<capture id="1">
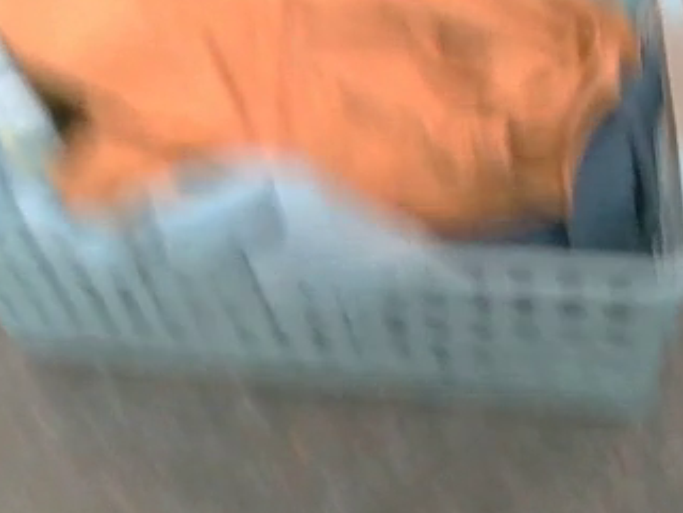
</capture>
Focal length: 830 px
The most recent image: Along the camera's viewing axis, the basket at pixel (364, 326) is 304 mm out.
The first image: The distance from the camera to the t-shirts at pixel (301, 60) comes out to 327 mm.
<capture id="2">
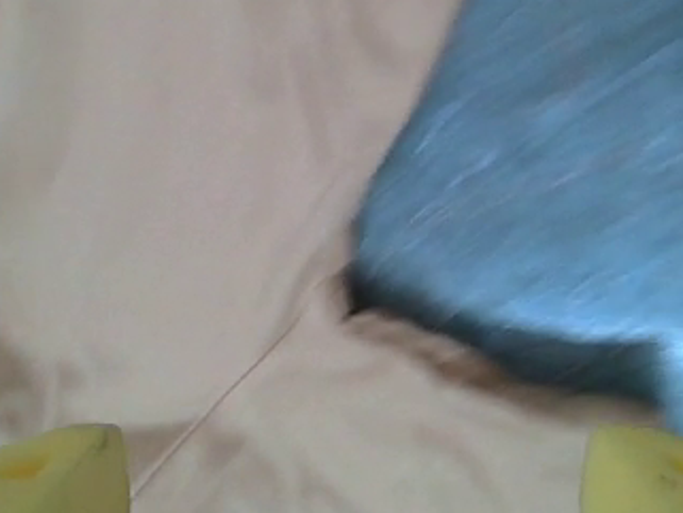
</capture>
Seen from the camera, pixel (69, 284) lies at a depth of 288 mm.
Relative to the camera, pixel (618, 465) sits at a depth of 85 mm.
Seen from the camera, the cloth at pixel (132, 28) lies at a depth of 223 mm.
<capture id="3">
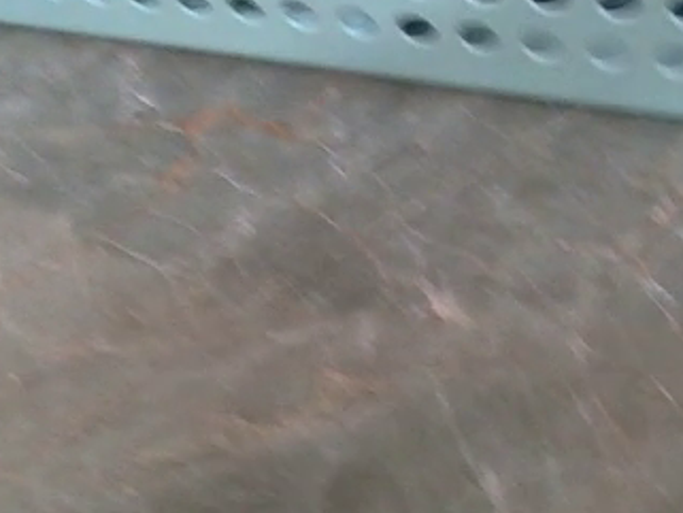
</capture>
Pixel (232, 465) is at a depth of 168 mm.
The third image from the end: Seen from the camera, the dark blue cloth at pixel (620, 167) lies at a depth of 327 mm.
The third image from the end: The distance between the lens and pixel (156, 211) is 267 mm.
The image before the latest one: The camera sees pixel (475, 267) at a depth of 201 mm.
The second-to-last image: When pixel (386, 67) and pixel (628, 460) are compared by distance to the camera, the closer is pixel (628, 460).
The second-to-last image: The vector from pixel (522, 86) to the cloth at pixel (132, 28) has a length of 111 mm.
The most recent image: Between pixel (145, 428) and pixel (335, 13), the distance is 103 mm.
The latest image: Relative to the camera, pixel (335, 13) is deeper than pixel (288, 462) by 29 mm.
